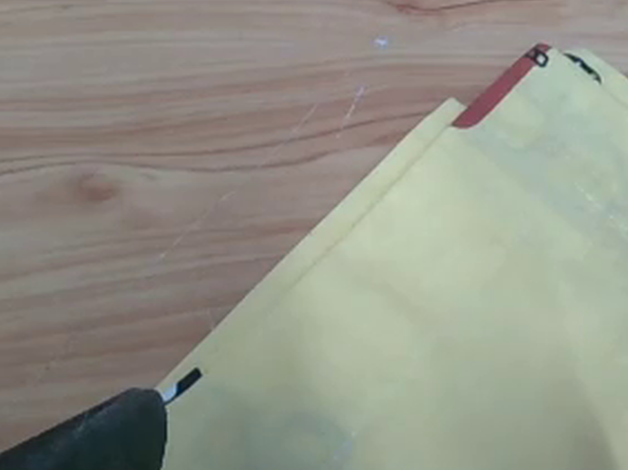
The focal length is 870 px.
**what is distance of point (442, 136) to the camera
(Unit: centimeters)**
21.7cm

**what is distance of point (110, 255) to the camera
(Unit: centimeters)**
20.6cm

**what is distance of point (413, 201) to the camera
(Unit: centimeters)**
20.8cm

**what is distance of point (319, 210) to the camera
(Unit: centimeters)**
21.2cm

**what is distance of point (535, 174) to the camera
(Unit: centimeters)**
21.3cm

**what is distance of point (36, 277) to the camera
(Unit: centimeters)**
20.3cm

